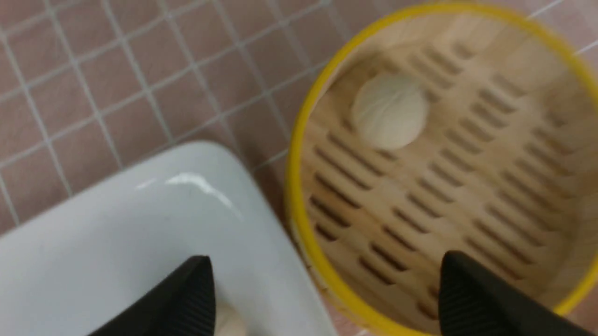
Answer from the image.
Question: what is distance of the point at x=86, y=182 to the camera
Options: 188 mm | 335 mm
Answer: 335 mm

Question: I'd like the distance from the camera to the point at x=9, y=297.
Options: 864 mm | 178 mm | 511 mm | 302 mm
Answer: 302 mm

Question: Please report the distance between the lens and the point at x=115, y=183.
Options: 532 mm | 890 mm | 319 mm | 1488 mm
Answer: 319 mm

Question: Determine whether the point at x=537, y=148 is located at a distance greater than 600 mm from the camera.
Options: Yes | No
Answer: No

